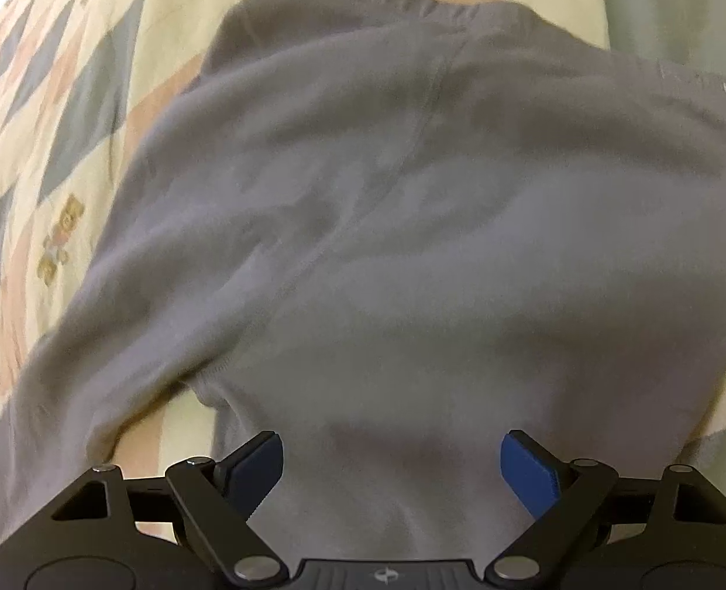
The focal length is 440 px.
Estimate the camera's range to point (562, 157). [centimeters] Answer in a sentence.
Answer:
Point (562, 157) appears at a camera distance of 16.7 centimeters.
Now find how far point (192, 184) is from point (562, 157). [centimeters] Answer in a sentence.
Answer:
The Euclidean distance from point (562, 157) to point (192, 184) measures 20.8 centimeters.
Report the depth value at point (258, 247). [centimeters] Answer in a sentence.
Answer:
The range from the camera to point (258, 247) is 21.5 centimeters.
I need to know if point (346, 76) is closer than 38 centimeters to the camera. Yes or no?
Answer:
Yes.
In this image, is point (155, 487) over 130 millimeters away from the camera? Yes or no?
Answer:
No.
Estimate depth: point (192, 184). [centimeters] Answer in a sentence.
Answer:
Point (192, 184) sits 25.4 centimeters from the camera.
